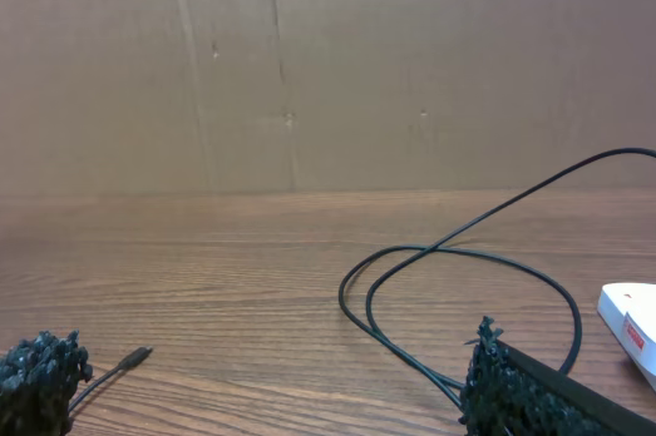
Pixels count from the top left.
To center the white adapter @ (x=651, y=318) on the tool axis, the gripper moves 24.6cm right and 10.5cm down.
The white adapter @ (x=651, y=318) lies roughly 30.3cm from the fingertips.
